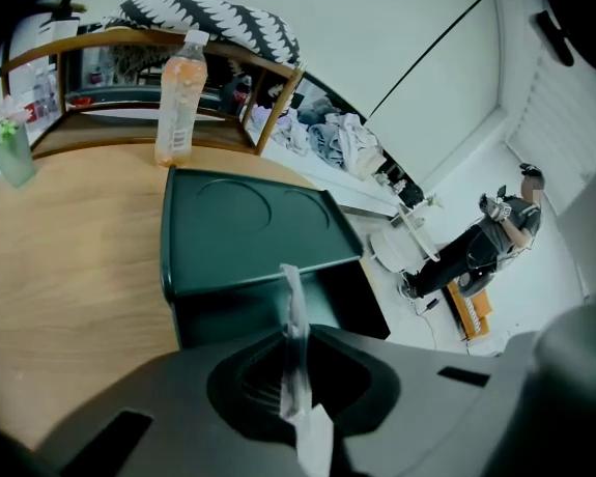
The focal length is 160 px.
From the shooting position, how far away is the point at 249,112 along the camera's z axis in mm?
469

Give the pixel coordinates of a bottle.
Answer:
[177, 99]

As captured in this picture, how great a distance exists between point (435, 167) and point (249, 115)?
2.635 meters

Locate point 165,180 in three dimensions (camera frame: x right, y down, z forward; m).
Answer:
(-0.216, -0.097, 0.206)

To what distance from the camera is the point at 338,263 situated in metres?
0.197

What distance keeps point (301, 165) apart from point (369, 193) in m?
0.856

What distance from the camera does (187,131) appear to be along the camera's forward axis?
0.198 m

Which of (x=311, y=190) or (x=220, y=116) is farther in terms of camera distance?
(x=220, y=116)

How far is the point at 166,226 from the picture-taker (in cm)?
10.4

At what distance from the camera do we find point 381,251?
128.3 centimetres

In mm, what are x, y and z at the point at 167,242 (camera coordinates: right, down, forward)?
(-98, 1, 98)

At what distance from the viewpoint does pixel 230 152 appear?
34.7cm

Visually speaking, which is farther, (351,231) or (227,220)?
(351,231)

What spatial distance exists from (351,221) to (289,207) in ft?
4.800

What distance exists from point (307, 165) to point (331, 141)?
0.757 feet

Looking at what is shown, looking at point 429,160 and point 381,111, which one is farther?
point 429,160

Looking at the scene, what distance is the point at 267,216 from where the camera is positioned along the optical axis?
0.588 ft

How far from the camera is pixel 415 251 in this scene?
1096 millimetres
